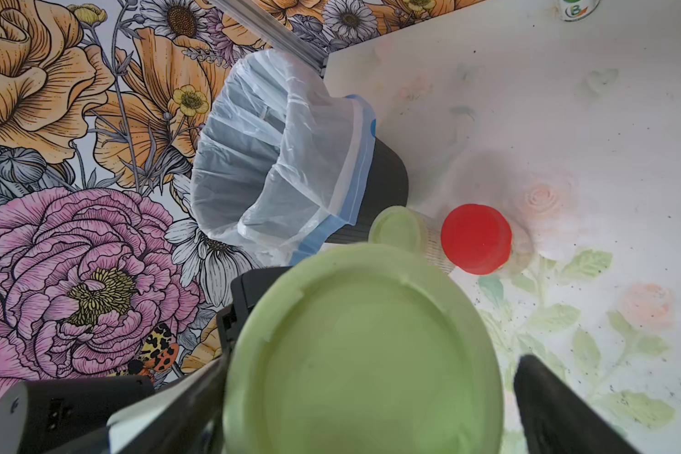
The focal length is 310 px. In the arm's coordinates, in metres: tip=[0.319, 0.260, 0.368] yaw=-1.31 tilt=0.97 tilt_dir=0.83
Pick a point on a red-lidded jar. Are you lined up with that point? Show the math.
Red-lidded jar: at (476, 238)
Spot straight below the gripper: (377, 369)
Offset right in the picture ≈ -0.051 m (measured in the arm's xy plane; from this camera angle, the point appears right of the landing spot)
Offset up in the picture ≈ 0.077 m
Picture right, in the arm's axes = (cos(yaw), sin(yaw)) = (cos(-1.31), sin(-1.31)) = (0.258, -0.966)
Picture up, in the arm's axes = (-sin(yaw), cos(yaw)) = (0.966, 0.258)
Move = offset right × picture right + offset up × picture up = -0.051 × (0.258, -0.966) + 0.077 × (0.966, 0.258) = (0.061, 0.069) m
New position = tip + move = (0.319, 0.260) + (0.061, 0.069) = (0.380, 0.329) m
Length of the move = √(0.061² + 0.069²) = 0.092 m
Lined up (within 0.02 m)? 0.092 ≥ 0.02, so no
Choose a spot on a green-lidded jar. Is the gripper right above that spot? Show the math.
Green-lidded jar: at (396, 226)
Spot straight below the gripper: (377, 369)
Offset right in the picture ≈ -0.148 m (measured in the arm's xy plane; from this camera angle, the point appears right of the landing spot)
Offset up in the picture ≈ 0.101 m
Picture right, in the arm's axes = (cos(yaw), sin(yaw)) = (cos(-1.31), sin(-1.31)) = (0.258, -0.966)
Picture up, in the arm's axes = (-sin(yaw), cos(yaw)) = (0.966, 0.258)
Move = offset right × picture right + offset up × picture up = -0.148 × (0.258, -0.966) + 0.101 × (0.966, 0.258) = (0.059, 0.169) m
New position = tip + move = (0.319, 0.260) + (0.059, 0.169) = (0.378, 0.429) m
Length of the move = √(0.059² + 0.169²) = 0.179 m
Lined up (within 0.02 m)? 0.179 ≥ 0.02, so no
